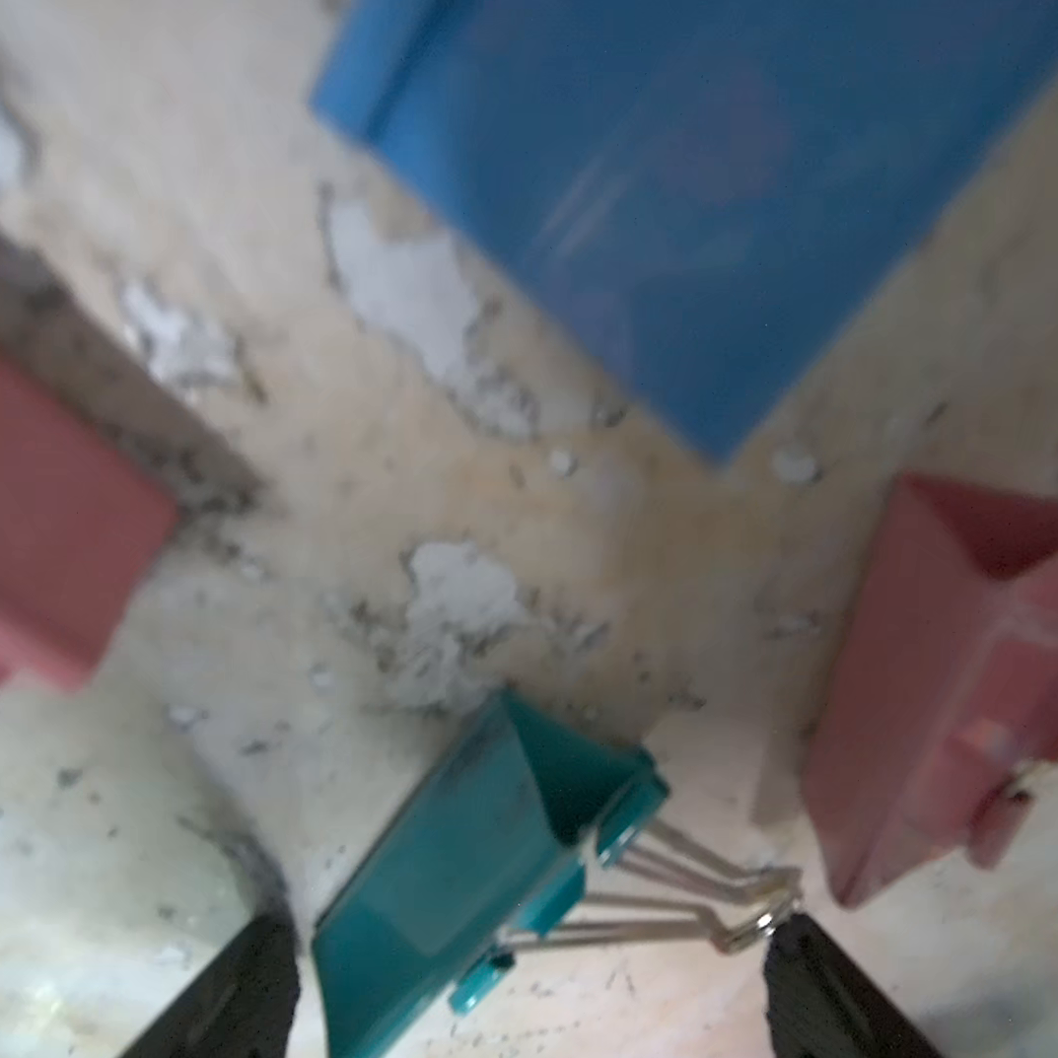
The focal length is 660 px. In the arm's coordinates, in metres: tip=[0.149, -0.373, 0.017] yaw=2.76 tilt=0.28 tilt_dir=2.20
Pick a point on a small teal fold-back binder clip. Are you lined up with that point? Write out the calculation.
Small teal fold-back binder clip: at (404, 920)
Spot straight below the gripper: (531, 892)
Error right in the picture ≈ -0.018 m
Error up in the picture ≈ 0.018 m (as if seen from straight overhead; perspective puts the point's pixel below the landing spot)
Picture right, in the arm's axes = (cos(yaw), sin(yaw)) = (cos(2.76), sin(2.76)) = (-0.928, 0.372)
Picture up, in the arm's axes = (-sin(yaw), cos(yaw)) = (-0.372, -0.928)
Move = error right × picture right + error up × picture up = -0.018 × (-0.928, 0.372) + 0.018 × (-0.372, -0.928) = (0.010, -0.023) m
New position = tip + move = (0.149, -0.373) + (0.010, -0.023) = (0.159, -0.396) m
Length of the move = √(0.010² + (-0.023)²) = 0.025 m
Lined up (within 0.02 m)? 0.025 ≥ 0.02, so no
